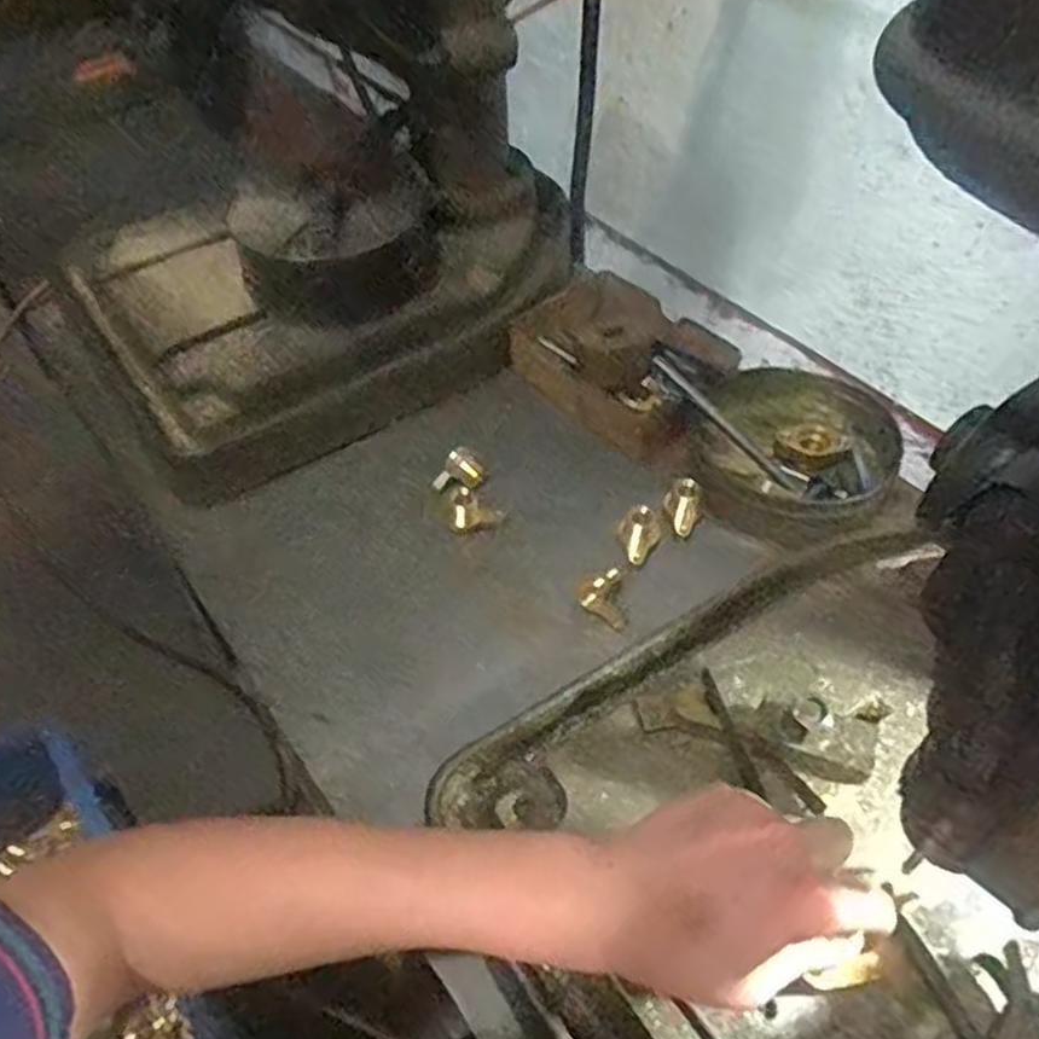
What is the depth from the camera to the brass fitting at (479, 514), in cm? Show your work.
Edge pixels: (448, 517), (504, 517)
Actual size across the line of sight ≈ 4.4 cm
Size in the image = 504 − 448 = 56 px
Focal length ≈ 850 px
Depth = focal length × actual size / size in the image = 850 × 4.4 / 56 = 66.8 cm
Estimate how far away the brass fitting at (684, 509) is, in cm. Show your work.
Edge pixels: (683, 477), (683, 541)
Actual size across the line of sight ≈ 4.9 cm
Size in the image = 541 − 477 = 64 px
Depth = focal length × actual size / size in the image = 850 × 4.9 / 64 = 65.1 cm
